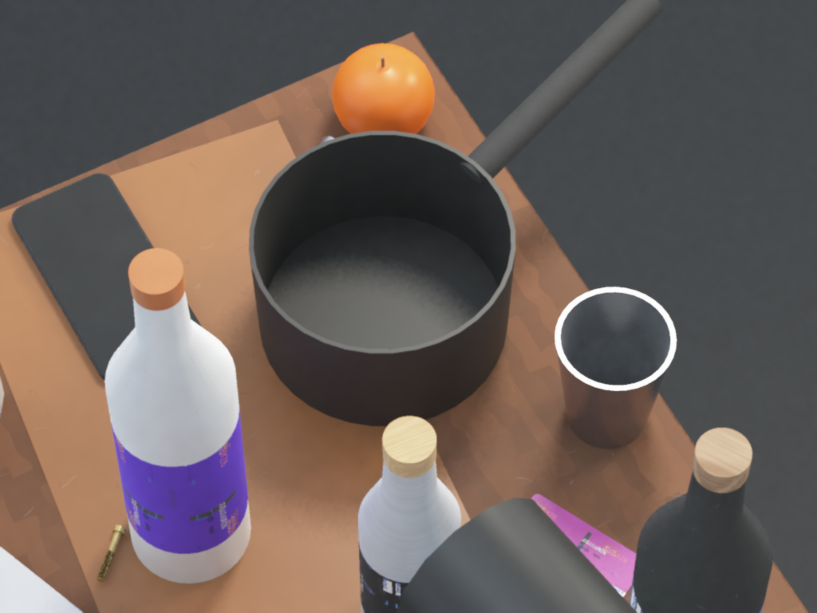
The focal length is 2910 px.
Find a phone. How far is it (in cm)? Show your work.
Location: (87, 259)
Endpoints: (55, 297), (150, 242)
Size in pixels = sqrt((150 - 55)**2 + (297 - 242)**2) = 110 px
Actual size ~ 7.5 cm
Distance from the camera = focal length * actual size / size in pixels = 2910 * 7.5 / 110 = 198.4 cm
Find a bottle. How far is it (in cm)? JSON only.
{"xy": [705, 539], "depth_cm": 158.0}
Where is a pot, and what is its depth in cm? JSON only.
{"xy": [402, 255], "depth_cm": 195.4}
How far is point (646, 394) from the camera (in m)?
1.81
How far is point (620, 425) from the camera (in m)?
1.85
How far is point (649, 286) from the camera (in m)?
3.03
